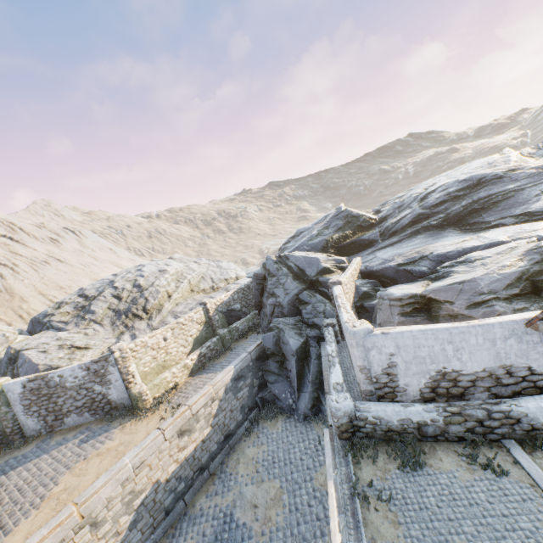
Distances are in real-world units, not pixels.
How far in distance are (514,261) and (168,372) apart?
15853 mm

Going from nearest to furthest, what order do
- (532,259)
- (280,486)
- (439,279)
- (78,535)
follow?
(78,535) < (532,259) < (280,486) < (439,279)

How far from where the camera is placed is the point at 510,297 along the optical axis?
9.18 metres

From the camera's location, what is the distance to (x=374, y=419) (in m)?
7.71

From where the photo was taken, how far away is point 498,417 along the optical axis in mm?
6715

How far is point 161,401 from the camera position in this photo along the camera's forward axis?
1316 centimetres

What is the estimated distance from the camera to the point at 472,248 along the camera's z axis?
13516 millimetres

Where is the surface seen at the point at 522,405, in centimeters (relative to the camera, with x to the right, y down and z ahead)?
(606, 325, 656)

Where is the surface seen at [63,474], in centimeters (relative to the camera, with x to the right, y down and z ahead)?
(-781, 762, 1018)

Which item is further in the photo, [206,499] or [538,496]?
[206,499]

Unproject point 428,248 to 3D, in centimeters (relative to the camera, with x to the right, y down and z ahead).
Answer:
(897, -133, 1548)

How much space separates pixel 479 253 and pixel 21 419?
22.9 metres

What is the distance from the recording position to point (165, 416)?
12.0 m

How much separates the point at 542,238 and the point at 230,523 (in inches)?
682

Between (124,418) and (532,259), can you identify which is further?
(124,418)

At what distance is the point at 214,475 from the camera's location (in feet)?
40.4

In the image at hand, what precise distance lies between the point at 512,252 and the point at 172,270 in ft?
78.3

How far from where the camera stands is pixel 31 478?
10453mm

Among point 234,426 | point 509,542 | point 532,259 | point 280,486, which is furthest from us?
point 234,426

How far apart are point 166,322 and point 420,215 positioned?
1932 cm

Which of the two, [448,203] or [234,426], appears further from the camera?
[448,203]

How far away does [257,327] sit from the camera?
19.4 m

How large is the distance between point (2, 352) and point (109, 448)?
12.8 meters
